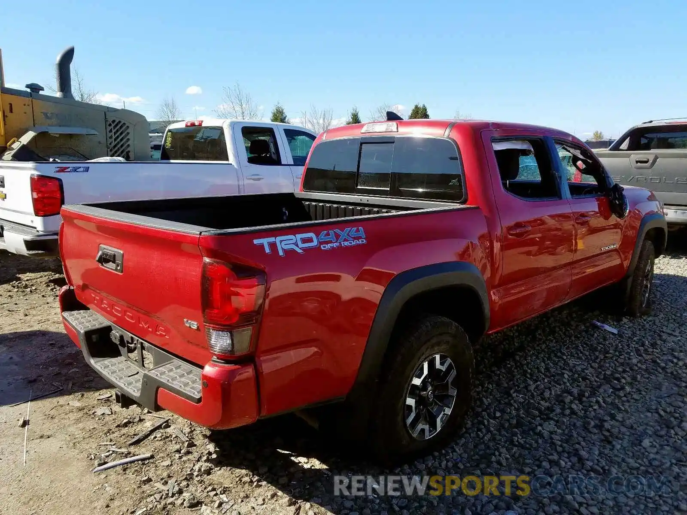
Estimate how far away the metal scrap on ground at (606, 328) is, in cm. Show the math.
Opposite edges: (591, 321), (618, 332)
Real size ≈ 28.8 cm
Apparent size = √((618 − 591)² + (332 − 321)²) = 29 px
Focal length ≈ 510 px
Distance = focal length × real size / apparent size = 510 × 28.8 / 29 = 506.5 cm
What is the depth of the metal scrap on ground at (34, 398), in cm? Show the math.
Opposite edges: (10, 407), (63, 388)
Real size ≈ 39.1 cm
Apparent size = √((63 − 10)² + (407 − 388)²) = 56 px
Distance = focal length × real size / apparent size = 510 × 39.1 / 56 = 356.1 cm
